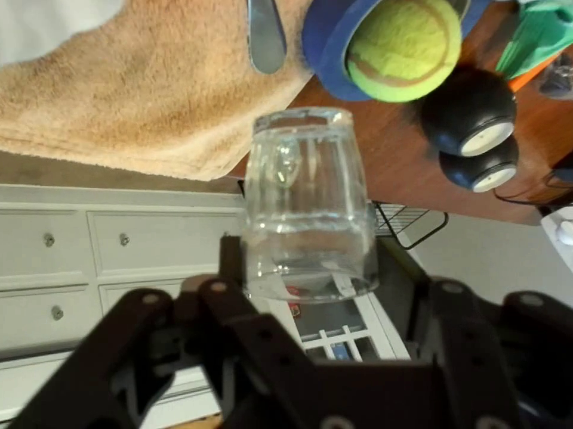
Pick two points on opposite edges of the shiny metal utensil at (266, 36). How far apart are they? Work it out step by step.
True size ≈ 2.3 cm
Opposite edges: (248, 36), (285, 36)
Size in the image = 285 - 248 = 37 px
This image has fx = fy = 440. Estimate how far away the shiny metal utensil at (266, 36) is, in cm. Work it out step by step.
Distance = focal length · true size / size in the image = 440 · 2.3 / 37 = 27.4 cm
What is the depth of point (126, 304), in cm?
11.4
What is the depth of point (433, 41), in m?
0.23
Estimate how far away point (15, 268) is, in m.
1.32
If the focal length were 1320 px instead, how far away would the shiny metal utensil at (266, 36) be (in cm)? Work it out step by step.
Distance = focal length · true size / size in the image = 1320 · 2.3 / 37 = 82.1 cm
